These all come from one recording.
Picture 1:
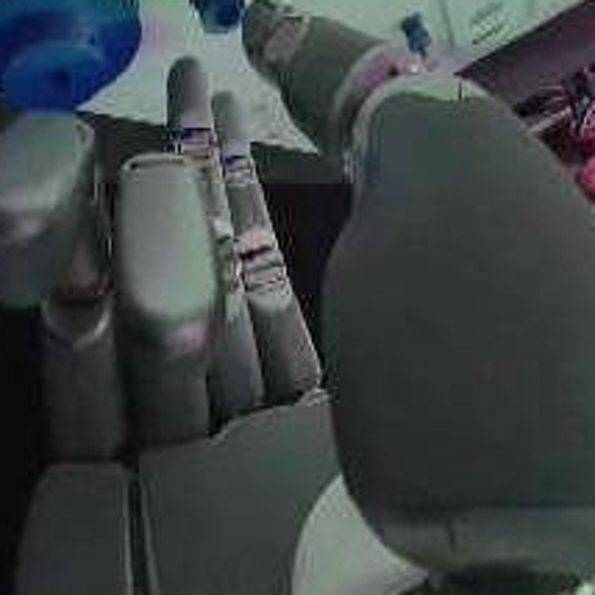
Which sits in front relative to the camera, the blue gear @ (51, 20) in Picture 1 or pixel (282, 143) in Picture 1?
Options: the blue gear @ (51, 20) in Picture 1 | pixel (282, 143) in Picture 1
the blue gear @ (51, 20) in Picture 1

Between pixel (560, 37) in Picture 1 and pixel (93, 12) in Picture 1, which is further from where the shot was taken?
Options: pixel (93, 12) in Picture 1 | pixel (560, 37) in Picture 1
pixel (560, 37) in Picture 1

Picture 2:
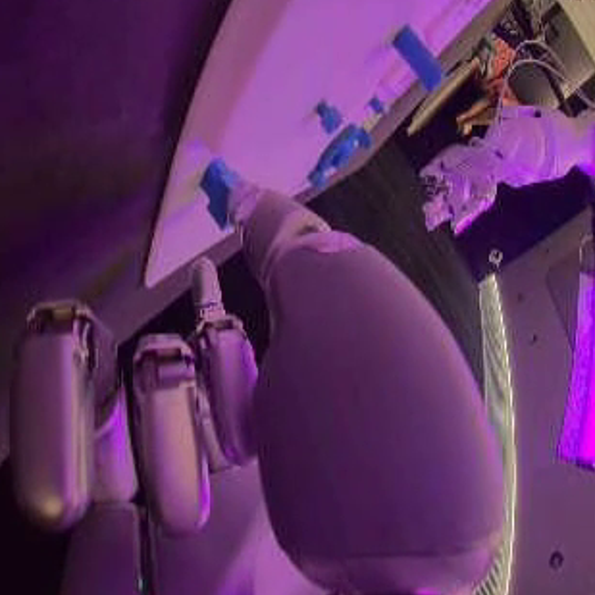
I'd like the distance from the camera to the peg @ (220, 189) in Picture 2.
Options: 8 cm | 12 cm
12 cm

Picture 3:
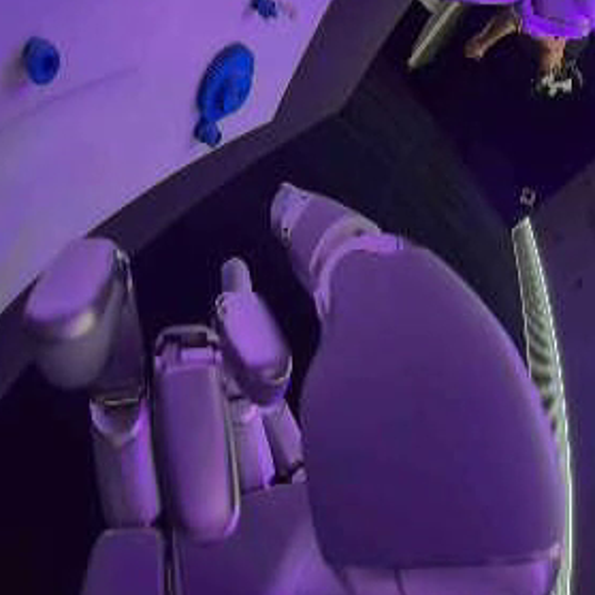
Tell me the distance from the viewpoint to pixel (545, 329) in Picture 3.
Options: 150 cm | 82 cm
150 cm

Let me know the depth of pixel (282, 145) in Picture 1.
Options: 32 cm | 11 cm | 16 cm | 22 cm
32 cm

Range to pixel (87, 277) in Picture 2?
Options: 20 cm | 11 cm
11 cm

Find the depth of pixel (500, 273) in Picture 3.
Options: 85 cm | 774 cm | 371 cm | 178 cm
178 cm

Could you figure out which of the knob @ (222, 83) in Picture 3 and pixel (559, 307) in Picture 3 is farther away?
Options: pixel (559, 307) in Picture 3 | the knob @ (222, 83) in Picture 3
pixel (559, 307) in Picture 3

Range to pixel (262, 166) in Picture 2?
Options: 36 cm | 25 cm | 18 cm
18 cm

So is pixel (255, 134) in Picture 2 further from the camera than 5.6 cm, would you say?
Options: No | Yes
Yes

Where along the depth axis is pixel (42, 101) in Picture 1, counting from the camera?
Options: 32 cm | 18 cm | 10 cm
10 cm

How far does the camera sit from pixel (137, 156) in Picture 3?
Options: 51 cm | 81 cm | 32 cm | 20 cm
20 cm

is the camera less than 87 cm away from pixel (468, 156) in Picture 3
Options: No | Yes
No

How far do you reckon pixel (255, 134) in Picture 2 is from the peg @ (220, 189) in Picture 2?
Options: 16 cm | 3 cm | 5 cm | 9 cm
3 cm

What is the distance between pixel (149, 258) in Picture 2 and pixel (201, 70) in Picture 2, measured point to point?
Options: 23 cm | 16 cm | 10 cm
10 cm

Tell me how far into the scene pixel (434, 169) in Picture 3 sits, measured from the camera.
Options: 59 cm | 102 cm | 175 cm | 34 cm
175 cm

